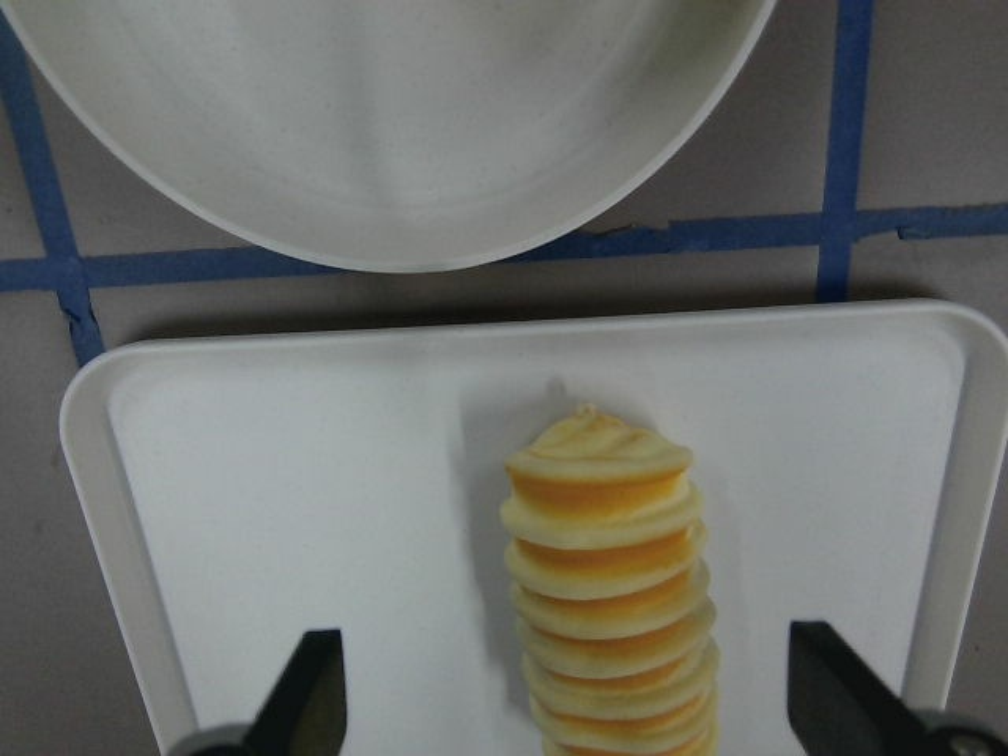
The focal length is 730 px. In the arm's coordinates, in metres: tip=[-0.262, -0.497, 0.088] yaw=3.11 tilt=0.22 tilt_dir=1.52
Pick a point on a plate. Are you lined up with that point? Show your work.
Plate: at (389, 134)
Where the gripper would land: (547, 505)
Gap right in the image ≈ -0.042 m
Gap up in the image ≈ 0.106 m
Image right, in the arm's axes = (cos(yaw), sin(yaw)) = (cos(3.11), sin(3.11)) = (-1.000, 0.032)
Image up, in the arm's axes = (-sin(yaw), cos(yaw)) = (-0.032, -1.000)
Move = gap right × image right + gap up × image up = -0.042 × (-1.000, 0.032) + 0.106 × (-0.032, -1.000) = (0.039, -0.107) m
New position = tip + move = (-0.262, -0.497) + (0.039, -0.107) = (-0.223, -0.604) m
Length of the move = √(0.039² + (-0.107)²) = 0.114 m
Lined up (within 0.02 m)? 0.114 ≥ 0.02, so no
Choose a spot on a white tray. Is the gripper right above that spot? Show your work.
White tray: at (277, 487)
Where the gripper would land: (547, 505)
Gap right in the image ≈ -0.092 m
Gap up in the image ≈ -0.009 m (as if seen from straight overhead; perspective puts the point's pixel above the landing spot)
Image right, in the arm's axes = (cos(yaw), sin(yaw)) = (cos(3.11), sin(3.11)) = (-1.000, 0.032)
Image up, in the arm's axes = (-sin(yaw), cos(yaw)) = (-0.032, -1.000)
Move = gap right × image right + gap up × image up = -0.092 × (-1.000, 0.032) + (-0.009) × (-0.032, -1.000) = (0.092, 0.006) m
New position = tip + move = (-0.262, -0.497) + (0.092, 0.006) = (-0.170, -0.491) m
Length of the move = √(0.092² + 0.006²) = 0.092 m
Lined up (within 0.02 m)? 0.092 ≥ 0.02, so no
